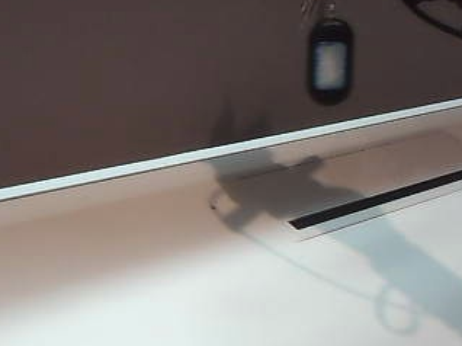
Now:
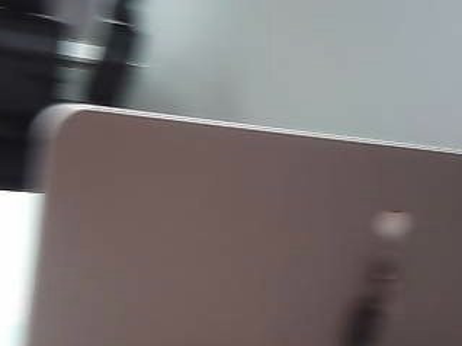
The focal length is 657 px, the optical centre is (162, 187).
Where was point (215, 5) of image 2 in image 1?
out of view
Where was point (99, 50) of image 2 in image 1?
out of view
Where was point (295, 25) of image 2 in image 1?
out of view
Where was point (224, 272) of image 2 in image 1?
[51, 7]
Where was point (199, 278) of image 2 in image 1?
[16, 18]
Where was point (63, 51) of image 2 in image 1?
out of view
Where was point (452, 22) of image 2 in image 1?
out of view
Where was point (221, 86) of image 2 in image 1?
out of view
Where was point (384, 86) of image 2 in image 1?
out of view
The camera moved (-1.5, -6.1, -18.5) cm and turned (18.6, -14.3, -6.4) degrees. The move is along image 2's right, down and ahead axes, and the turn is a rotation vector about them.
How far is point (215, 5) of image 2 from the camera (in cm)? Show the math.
Match in image 1: out of view, so can't triangulate
Estimated depth: about 317.8 cm
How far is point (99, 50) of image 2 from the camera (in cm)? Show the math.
Match in image 1: out of view, so can't triangulate
Estimated depth: about 338.9 cm
